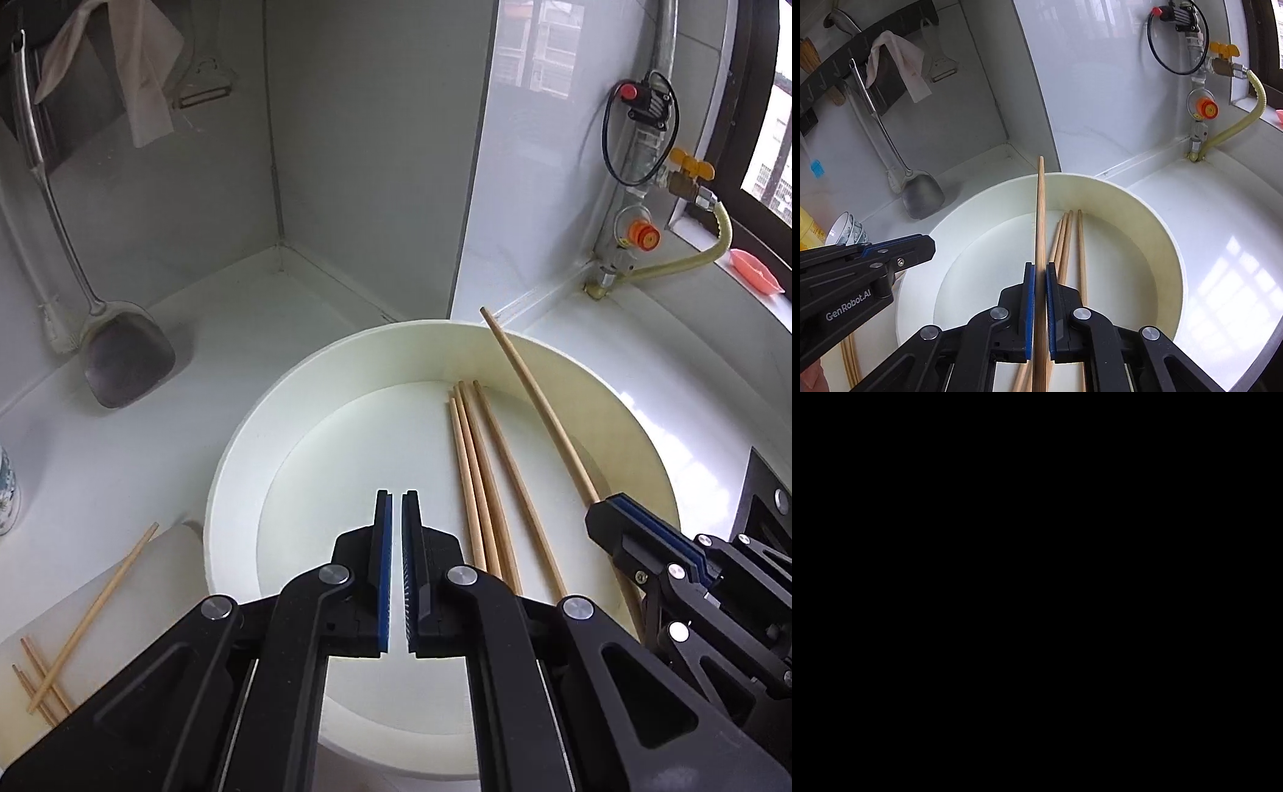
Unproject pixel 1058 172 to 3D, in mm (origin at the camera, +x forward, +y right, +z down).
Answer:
(307, 24, -34)

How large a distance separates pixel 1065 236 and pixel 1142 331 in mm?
209

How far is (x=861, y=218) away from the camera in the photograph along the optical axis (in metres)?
0.44

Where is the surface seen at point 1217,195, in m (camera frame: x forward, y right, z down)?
(0.288, 0.300, -0.011)

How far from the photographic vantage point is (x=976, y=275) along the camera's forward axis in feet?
0.86

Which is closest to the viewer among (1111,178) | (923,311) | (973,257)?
(923,311)

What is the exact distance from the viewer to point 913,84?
31.3cm

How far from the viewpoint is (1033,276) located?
0.10 meters

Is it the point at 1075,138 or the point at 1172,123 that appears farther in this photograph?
the point at 1172,123

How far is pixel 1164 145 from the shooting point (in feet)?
1.18

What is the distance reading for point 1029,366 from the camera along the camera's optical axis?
0.16 m

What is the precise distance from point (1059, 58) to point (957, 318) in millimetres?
325

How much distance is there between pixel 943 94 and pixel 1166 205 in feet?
1.57

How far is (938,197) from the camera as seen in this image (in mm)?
424

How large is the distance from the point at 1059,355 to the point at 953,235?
260mm

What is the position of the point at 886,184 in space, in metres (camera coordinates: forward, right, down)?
(0.442, -0.377, -0.038)

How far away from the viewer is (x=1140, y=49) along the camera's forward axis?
0.792 feet

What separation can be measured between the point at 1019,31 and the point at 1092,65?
0.10 metres

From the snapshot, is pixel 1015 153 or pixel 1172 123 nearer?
pixel 1172 123

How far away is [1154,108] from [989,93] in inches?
13.48

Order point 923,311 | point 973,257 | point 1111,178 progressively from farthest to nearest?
point 1111,178, point 973,257, point 923,311

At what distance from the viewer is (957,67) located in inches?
13.87

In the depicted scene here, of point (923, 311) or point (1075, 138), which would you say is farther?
point (1075, 138)
